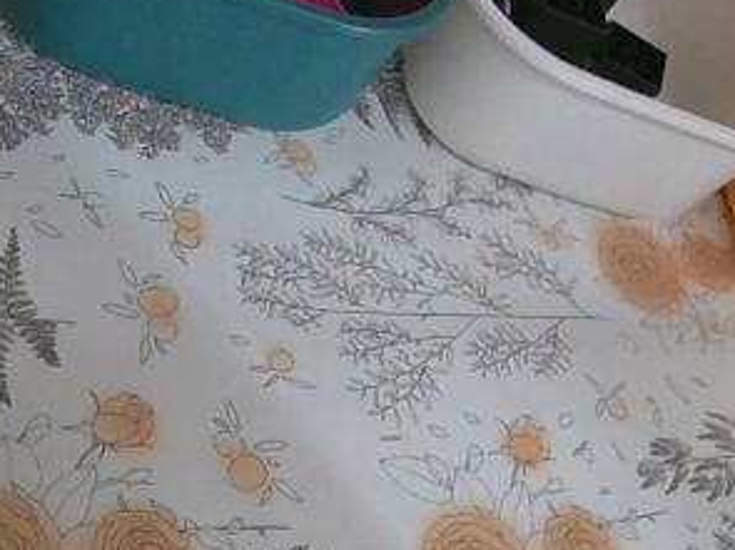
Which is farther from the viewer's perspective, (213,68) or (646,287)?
(646,287)

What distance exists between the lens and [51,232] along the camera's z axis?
0.295 meters

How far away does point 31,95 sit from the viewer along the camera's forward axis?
323 millimetres

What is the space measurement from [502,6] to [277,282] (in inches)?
7.03

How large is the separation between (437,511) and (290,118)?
0.490ft

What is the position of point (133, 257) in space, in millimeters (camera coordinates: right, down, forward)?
(-75, -6, 305)

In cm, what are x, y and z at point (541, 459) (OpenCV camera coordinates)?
(5.8, 6.3, 33.5)

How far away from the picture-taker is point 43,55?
1.103 feet

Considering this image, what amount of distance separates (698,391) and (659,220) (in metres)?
0.087

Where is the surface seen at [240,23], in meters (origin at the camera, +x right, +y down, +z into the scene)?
(-0.041, -0.078, 0.309)

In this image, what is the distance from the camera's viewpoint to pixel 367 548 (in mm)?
282

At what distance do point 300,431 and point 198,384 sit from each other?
35 mm

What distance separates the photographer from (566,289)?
392mm

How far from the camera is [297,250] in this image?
0.339 meters

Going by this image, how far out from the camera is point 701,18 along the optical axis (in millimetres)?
494

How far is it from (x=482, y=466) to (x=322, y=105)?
0.454 feet

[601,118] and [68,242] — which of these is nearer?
[68,242]

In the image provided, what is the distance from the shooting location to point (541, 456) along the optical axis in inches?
13.22

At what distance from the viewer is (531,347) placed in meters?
0.364

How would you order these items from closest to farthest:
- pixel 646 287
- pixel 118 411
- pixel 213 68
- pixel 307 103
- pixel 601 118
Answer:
1. pixel 118 411
2. pixel 213 68
3. pixel 307 103
4. pixel 601 118
5. pixel 646 287

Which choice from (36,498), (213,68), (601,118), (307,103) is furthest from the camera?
(601,118)

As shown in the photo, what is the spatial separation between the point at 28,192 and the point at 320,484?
0.425 feet

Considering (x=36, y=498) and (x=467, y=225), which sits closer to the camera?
(x=36, y=498)
